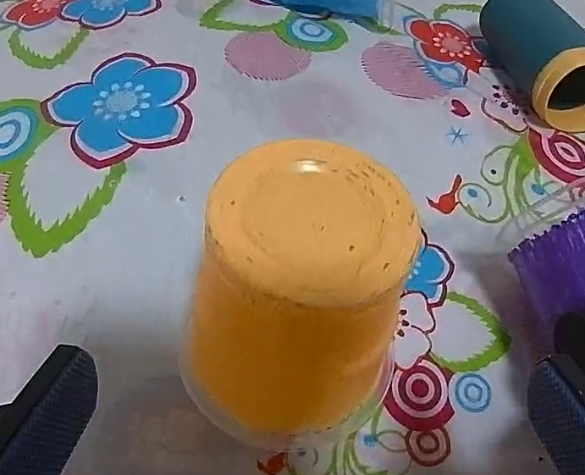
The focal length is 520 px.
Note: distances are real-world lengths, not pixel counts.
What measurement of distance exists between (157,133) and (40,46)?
12.5 cm

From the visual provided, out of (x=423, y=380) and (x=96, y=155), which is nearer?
(x=423, y=380)

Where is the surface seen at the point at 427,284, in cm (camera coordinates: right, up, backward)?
(5.7, -2.0, -21.4)

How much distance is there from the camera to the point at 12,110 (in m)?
0.252

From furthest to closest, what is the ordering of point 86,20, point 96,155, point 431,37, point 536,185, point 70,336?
1. point 431,37
2. point 86,20
3. point 536,185
4. point 96,155
5. point 70,336

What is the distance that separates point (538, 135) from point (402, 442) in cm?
21.0

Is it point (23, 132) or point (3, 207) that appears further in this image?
point (23, 132)

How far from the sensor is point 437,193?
24.8 cm

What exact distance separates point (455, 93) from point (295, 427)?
0.232 m

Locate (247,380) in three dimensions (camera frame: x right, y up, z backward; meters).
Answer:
(-0.013, -0.040, -0.141)

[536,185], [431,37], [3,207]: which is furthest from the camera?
[431,37]

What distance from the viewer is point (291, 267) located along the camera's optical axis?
116mm

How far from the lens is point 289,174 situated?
13.3 centimetres

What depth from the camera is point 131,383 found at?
0.174 metres

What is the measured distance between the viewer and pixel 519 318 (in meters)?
0.207

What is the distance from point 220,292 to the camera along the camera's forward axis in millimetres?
124

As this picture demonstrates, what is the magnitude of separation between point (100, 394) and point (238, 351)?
7.0 cm

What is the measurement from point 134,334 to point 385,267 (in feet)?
0.357

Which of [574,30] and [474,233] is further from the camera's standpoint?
[574,30]

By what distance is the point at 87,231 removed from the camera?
0.695 feet

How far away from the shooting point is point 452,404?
18.1 centimetres

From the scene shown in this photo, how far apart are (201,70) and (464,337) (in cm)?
20.5

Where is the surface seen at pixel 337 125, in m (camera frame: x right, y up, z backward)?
(0.024, 0.059, -0.272)
